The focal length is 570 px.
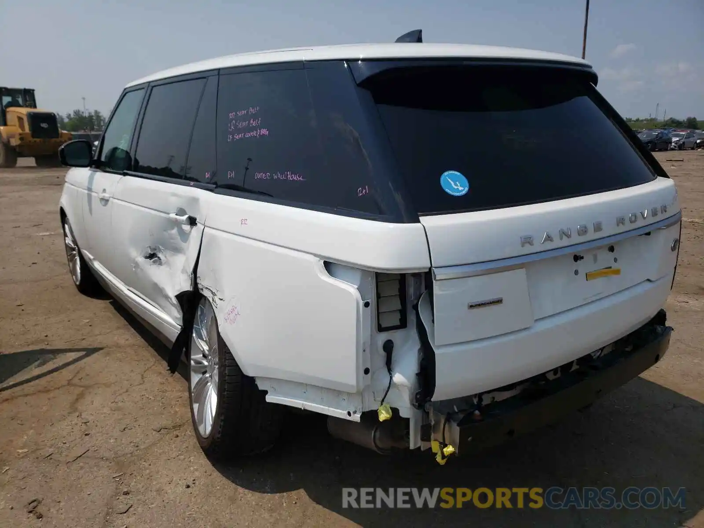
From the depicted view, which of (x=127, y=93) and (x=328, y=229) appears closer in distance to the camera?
(x=328, y=229)

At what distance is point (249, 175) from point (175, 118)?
1156 millimetres

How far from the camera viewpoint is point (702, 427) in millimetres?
3295

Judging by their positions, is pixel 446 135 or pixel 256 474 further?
pixel 256 474

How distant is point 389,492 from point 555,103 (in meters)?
2.04

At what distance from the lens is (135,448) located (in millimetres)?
3191

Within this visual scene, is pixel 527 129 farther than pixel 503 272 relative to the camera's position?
Yes

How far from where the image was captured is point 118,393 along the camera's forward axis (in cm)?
383

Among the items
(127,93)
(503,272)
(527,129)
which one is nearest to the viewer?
(503,272)

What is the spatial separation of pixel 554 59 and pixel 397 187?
1.28 metres

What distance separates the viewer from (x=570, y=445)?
3160 mm

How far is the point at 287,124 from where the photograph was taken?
2.55 m

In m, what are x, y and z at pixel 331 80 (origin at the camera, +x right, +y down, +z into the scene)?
(-0.08, -0.76, 2.35)

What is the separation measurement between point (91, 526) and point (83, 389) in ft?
4.93

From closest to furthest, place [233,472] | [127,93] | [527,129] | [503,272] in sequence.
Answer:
[503,272] → [527,129] → [233,472] → [127,93]

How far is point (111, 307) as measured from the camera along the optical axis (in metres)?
5.66

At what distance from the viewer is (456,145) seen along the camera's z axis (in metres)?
2.26

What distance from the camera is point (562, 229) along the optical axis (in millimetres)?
2225

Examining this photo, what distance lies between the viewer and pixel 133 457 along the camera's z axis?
310cm

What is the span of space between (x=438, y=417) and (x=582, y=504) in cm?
113

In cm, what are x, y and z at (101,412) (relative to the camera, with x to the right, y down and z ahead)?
(-158, 94, 359)

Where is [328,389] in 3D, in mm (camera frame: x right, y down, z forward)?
(-92, 500, 2254)

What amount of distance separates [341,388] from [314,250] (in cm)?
54
